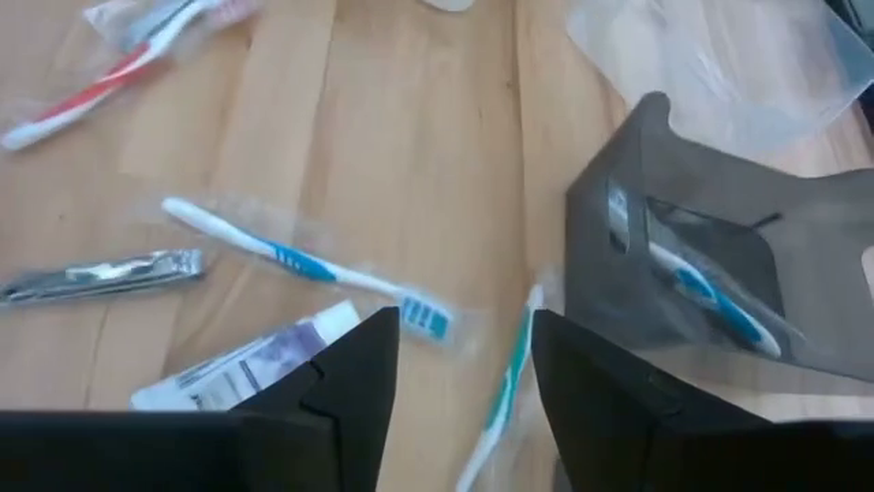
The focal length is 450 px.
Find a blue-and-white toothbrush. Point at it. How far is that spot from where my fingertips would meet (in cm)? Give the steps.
Where the fingertips would meet: at (476, 325), depth ≈ 10.9 cm
Blue-and-white toothbrush: at (426, 316), depth ≈ 23.1 cm
Ahead = object depth − fingertip depth = 23.1 − 10.9 = 12.2 cm
Right of the fingertips ≈ -1.4 cm
Down from the fingertips ≈ 1.6 cm
Distance = √(ahead² + right² + down²) = √(12.2² + (-1.4)² + 1.6²) = 12.4 cm
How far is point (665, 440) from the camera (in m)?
0.055
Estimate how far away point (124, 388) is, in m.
0.193
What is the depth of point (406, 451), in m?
0.215
